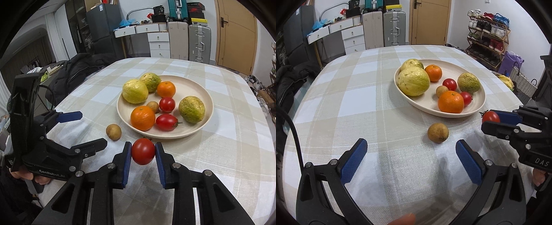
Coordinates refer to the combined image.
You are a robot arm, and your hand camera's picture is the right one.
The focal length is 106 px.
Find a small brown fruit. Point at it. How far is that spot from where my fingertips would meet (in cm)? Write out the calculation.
Where the fingertips would meet: at (411, 136), depth ~ 13.1 cm
Small brown fruit: at (438, 133), depth ~ 14.3 cm
Ahead = object depth - fingertip depth = 14.3 - 13.1 = 1.2 cm
Right of the fingertips ~ 3.8 cm
Down from the fingertips ~ -0.1 cm
Total distance = sqrt(ahead**2 + right**2 + down**2) = sqrt(1.2**2 + 3.8**2 + (-0.1)**2) = 4.0 cm
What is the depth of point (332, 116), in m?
0.18
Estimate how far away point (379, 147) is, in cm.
15.1
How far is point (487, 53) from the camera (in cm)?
129.6
